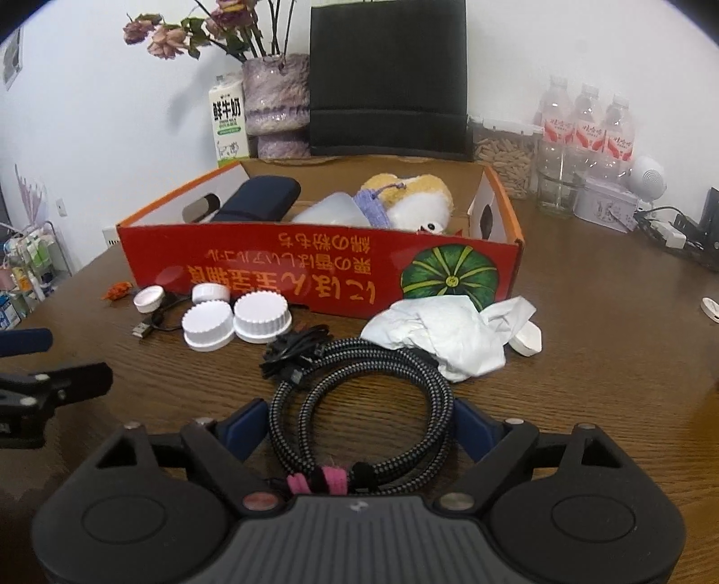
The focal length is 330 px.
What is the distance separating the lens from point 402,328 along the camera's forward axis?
169 millimetres

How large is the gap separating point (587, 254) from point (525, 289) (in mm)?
146

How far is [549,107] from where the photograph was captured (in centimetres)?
39.4

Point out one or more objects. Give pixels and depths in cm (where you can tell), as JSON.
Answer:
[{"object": "coiled braided cable", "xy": [360, 404]}, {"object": "counter", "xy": [607, 360], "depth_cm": 19.1}]

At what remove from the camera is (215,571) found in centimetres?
3.5

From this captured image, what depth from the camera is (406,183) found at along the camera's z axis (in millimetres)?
316

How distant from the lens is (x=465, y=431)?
121 millimetres

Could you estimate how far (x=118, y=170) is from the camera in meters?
0.78

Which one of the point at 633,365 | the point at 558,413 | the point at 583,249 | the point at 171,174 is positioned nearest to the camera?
the point at 558,413

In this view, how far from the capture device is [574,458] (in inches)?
2.65

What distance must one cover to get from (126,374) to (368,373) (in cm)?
17.1

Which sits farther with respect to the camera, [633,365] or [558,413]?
[633,365]

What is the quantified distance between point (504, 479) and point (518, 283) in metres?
0.24

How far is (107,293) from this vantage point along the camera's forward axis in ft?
0.87

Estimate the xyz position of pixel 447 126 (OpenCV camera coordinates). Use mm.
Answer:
(128, -292, 420)

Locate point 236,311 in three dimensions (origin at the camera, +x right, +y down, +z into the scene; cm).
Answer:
(-8.2, -0.9, 21.2)

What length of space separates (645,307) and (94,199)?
1.51 meters

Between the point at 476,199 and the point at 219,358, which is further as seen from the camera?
the point at 476,199
